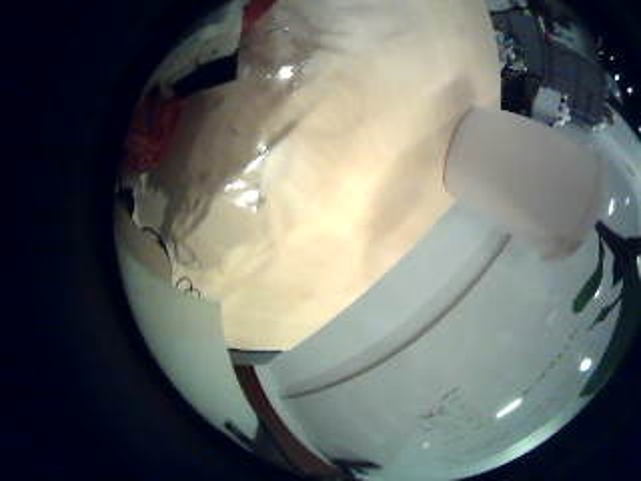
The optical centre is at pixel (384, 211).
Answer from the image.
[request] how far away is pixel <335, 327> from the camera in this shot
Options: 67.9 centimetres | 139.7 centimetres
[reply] 67.9 centimetres
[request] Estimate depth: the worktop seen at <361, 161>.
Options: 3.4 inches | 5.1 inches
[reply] 5.1 inches
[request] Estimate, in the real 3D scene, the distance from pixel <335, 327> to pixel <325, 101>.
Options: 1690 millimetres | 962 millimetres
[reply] 962 millimetres
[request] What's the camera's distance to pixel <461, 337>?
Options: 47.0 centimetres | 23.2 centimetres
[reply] 47.0 centimetres
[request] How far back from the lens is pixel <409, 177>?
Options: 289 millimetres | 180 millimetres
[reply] 180 millimetres
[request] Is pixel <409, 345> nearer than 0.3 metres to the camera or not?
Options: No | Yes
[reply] No
